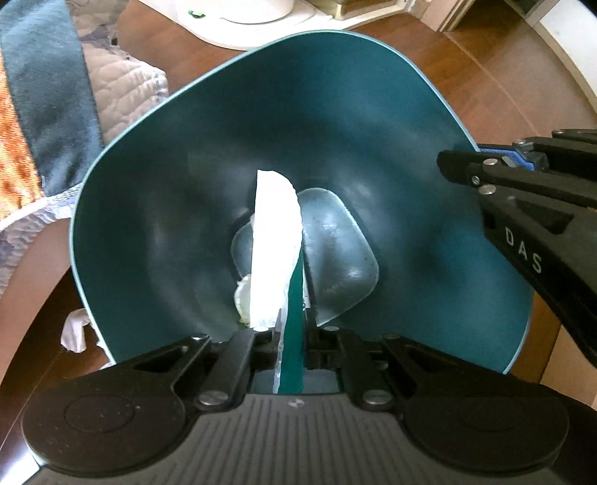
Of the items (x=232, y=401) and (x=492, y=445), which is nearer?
(x=492, y=445)

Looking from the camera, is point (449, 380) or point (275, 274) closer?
point (449, 380)

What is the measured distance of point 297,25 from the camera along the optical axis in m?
0.427

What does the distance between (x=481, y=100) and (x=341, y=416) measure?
0.720 meters

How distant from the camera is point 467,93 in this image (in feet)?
1.538

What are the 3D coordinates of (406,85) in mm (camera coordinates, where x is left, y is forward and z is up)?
(-55, 108, 79)

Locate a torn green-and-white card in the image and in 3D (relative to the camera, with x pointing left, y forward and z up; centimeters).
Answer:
(274,246), at (0.9, 13.4, 0.1)

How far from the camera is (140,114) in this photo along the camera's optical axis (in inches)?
5.67

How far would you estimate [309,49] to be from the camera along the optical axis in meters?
0.118

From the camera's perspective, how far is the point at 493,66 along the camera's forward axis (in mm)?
502

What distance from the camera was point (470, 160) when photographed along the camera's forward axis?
0.093m

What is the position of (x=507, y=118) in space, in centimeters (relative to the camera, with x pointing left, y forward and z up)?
(-53.7, 47.8, 33.0)

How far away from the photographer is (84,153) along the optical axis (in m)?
0.117

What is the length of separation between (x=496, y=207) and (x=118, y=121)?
0.192 m

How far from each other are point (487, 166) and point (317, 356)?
0.095 metres

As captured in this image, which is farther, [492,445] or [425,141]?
[425,141]

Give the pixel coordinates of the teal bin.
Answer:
(149, 187)

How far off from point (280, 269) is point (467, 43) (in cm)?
86.0

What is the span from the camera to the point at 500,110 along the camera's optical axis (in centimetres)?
47.8
